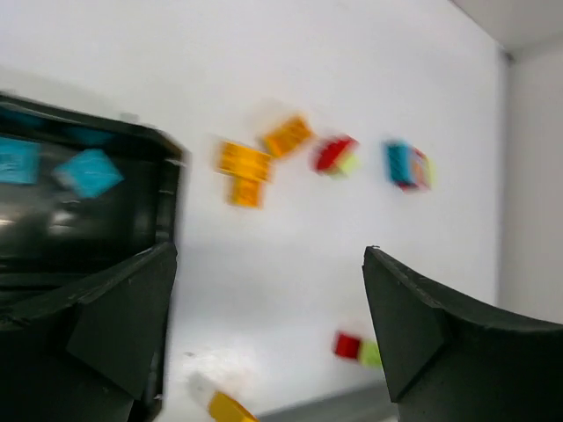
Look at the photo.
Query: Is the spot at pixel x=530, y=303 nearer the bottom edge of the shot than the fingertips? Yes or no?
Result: Yes
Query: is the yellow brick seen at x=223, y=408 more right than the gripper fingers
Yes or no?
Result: No
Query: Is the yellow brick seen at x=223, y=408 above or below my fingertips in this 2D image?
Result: Below
